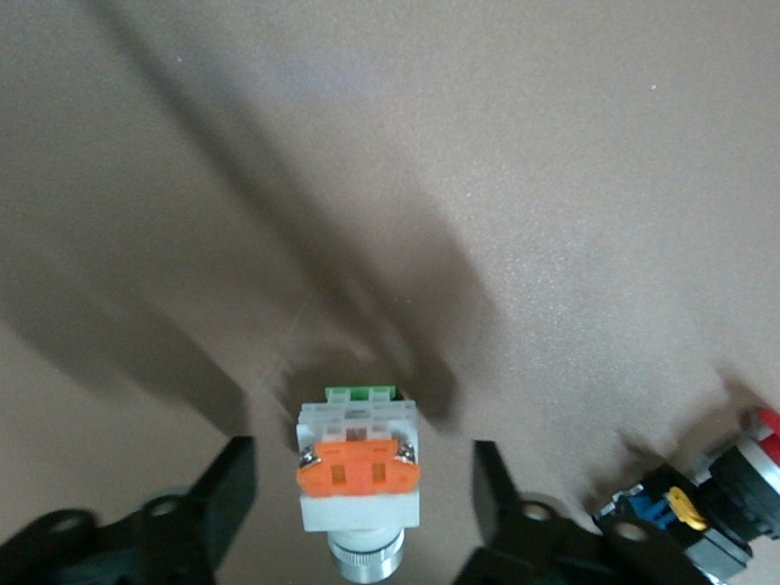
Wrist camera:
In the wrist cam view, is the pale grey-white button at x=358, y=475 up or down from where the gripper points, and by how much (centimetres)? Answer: Up by 1.2 centimeters.
